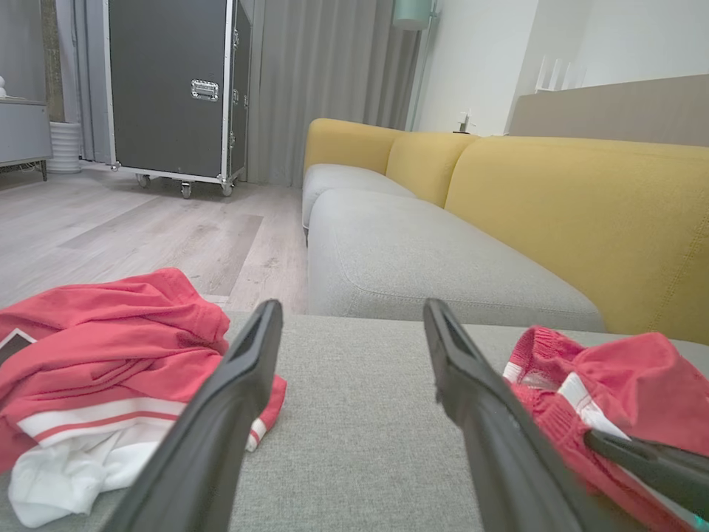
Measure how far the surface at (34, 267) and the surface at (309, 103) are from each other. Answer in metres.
Around 2.698 metres, point to point.
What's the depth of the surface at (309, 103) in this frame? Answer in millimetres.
Maybe 3339 millimetres.
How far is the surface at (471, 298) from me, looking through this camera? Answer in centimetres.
I'd estimate 68.2 centimetres.
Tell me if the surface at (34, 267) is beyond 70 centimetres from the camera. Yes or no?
yes
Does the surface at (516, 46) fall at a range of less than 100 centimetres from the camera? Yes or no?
no
